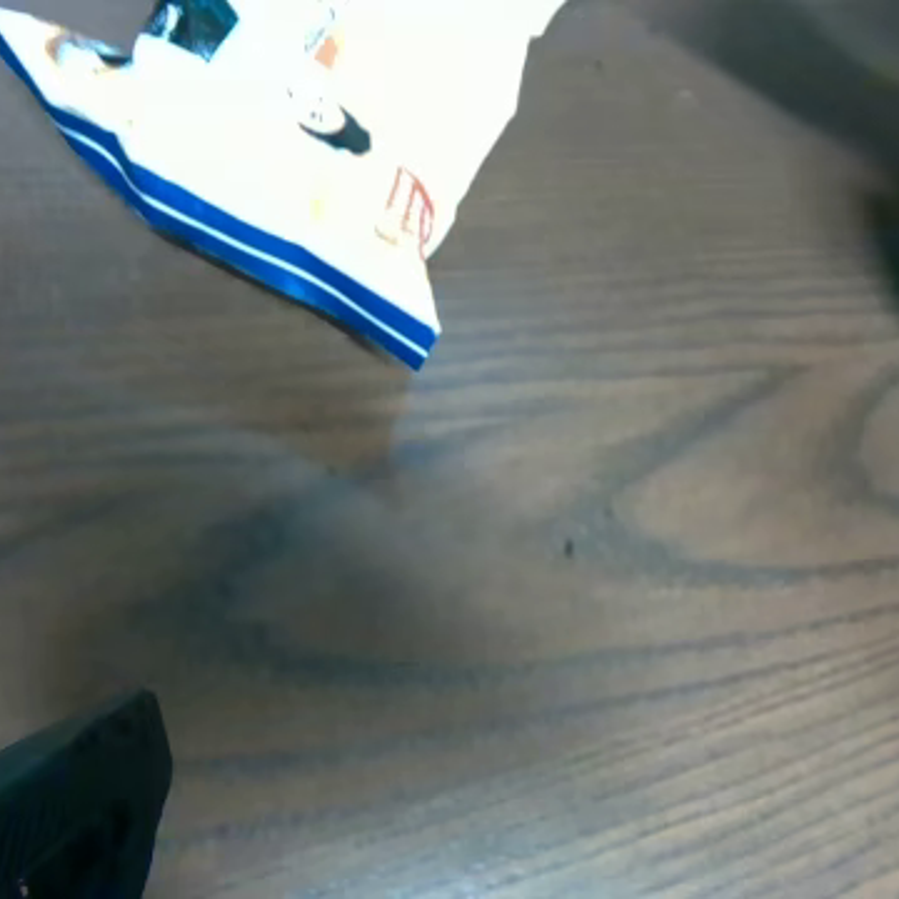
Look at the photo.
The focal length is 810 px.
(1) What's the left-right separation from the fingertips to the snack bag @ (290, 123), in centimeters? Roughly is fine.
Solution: left 6
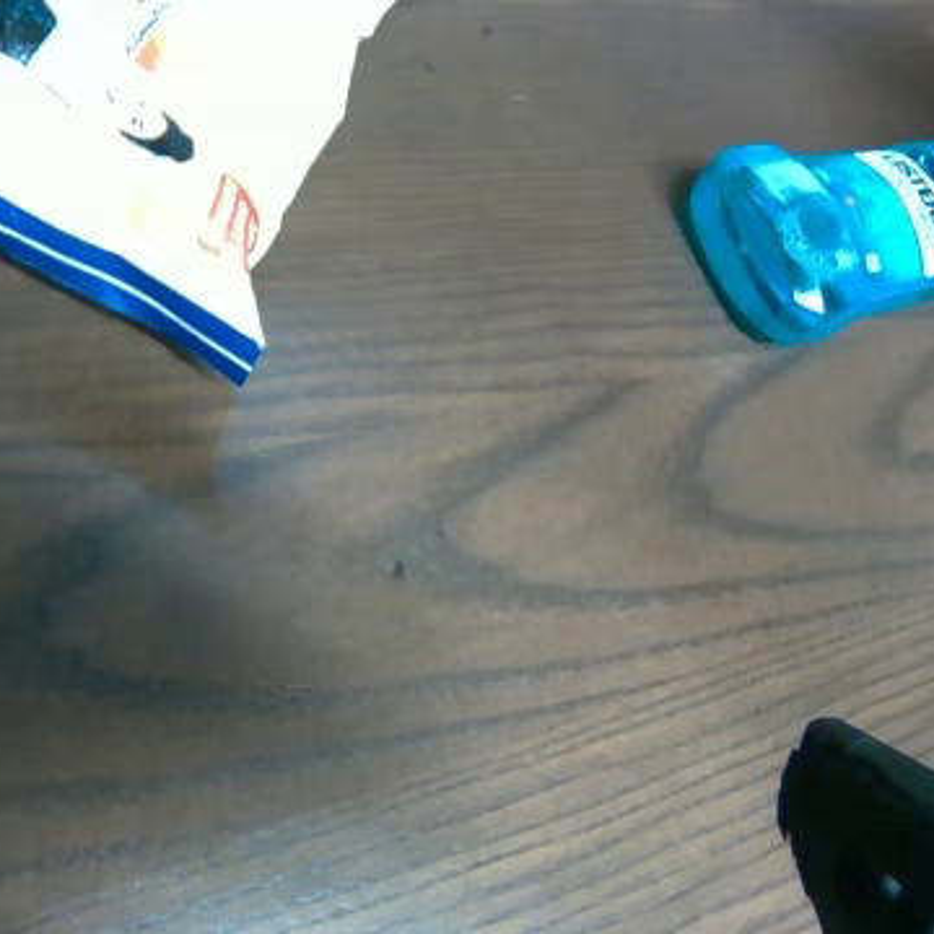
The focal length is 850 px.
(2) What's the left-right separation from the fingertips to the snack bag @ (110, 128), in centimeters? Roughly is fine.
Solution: left 6
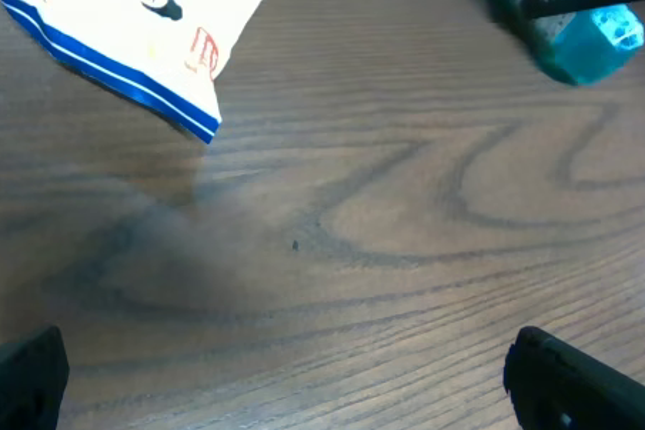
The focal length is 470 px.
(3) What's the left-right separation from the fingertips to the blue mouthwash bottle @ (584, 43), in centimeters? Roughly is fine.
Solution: right 21
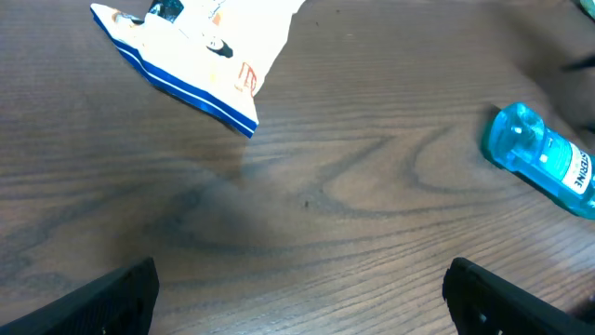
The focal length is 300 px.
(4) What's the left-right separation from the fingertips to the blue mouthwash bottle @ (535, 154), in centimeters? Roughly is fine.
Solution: right 23
